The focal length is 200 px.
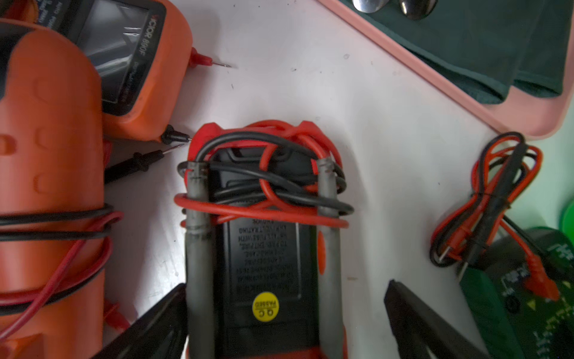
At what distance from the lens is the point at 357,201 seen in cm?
15.2

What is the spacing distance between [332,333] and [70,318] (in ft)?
0.405

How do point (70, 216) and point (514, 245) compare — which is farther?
point (514, 245)

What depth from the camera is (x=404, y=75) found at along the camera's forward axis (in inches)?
6.76

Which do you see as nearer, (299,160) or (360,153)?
(299,160)

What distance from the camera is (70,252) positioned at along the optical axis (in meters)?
0.090

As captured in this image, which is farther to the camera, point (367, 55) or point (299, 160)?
point (367, 55)

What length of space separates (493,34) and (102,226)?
0.318 metres

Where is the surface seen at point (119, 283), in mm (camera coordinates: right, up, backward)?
(-108, -63, -129)

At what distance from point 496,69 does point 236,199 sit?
0.765 ft

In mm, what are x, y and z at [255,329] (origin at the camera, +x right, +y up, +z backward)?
(-14, -63, -90)

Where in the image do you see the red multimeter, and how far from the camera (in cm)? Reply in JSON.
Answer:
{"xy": [264, 248], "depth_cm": 9.3}

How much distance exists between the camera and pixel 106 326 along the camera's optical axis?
12.5 cm

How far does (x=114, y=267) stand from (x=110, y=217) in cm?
4.3

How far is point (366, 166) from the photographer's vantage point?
15.7 cm

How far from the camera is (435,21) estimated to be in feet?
0.569

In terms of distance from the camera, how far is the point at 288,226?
0.312 feet

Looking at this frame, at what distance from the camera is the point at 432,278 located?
15.1 centimetres
